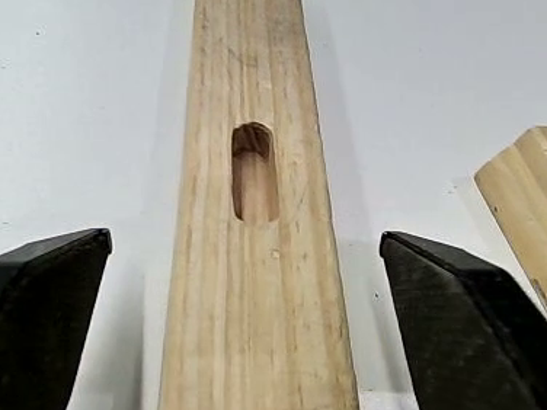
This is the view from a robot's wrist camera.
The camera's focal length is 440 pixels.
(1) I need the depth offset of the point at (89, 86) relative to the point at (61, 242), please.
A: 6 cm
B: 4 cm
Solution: A
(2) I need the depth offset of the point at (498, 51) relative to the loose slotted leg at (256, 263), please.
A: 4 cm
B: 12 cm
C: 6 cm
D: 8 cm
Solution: B
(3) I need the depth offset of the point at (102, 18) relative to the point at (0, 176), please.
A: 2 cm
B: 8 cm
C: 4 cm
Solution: C
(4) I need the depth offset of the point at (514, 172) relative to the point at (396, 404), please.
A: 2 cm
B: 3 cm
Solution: B
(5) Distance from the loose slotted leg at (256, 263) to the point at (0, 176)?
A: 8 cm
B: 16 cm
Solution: A
